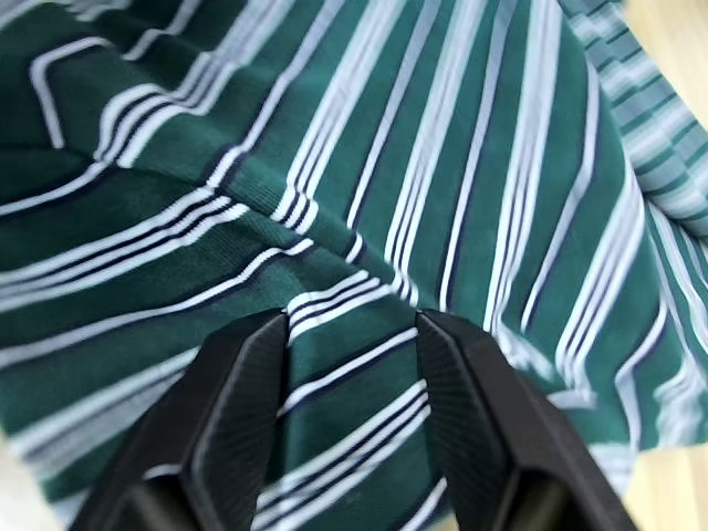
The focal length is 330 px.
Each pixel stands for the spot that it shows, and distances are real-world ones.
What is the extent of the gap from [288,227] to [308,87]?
0.050 metres

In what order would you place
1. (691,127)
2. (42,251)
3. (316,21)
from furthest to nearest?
(691,127) > (316,21) > (42,251)

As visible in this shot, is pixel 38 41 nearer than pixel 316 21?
Yes

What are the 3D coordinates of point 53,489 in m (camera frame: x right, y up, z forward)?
(-0.065, -0.045, 0.072)

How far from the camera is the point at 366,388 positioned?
94 millimetres

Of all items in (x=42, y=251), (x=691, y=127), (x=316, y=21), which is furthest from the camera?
(x=691, y=127)

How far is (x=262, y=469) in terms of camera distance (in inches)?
2.87

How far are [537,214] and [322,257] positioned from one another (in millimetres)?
87

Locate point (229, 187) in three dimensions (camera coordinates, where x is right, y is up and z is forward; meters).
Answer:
(-0.034, 0.027, 0.091)

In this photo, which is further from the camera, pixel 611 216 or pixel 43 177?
pixel 611 216

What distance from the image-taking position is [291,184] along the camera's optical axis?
0.340 feet

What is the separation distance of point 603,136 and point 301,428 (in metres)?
0.161

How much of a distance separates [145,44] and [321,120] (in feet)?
0.175

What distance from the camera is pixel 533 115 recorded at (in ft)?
0.457

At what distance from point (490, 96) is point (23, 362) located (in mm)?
171

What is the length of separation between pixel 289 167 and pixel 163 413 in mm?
76

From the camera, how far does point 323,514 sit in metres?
0.087

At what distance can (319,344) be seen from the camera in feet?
0.313

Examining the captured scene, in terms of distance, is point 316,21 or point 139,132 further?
point 316,21

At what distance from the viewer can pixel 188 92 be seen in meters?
0.098

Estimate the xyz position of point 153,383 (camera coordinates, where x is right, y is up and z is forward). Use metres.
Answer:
(-0.049, -0.024, 0.082)

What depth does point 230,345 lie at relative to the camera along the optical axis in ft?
0.231

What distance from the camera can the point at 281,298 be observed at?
0.097m
